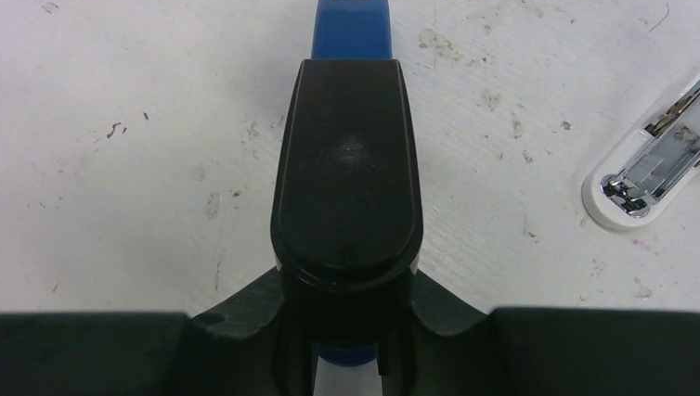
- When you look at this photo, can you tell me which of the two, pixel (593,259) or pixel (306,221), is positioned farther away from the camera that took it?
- For pixel (593,259) versus pixel (306,221), the deeper object is pixel (593,259).
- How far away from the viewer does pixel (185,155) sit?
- Seen from the camera, pixel (185,155) lies at a depth of 180 millimeters.
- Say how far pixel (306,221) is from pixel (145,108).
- A string stretched from pixel (306,221) to pixel (145,108) would measure 149 millimeters.
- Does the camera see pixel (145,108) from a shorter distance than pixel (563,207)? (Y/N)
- N.
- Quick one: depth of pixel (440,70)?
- Measured from the camera, pixel (440,70) is 179 millimeters away.
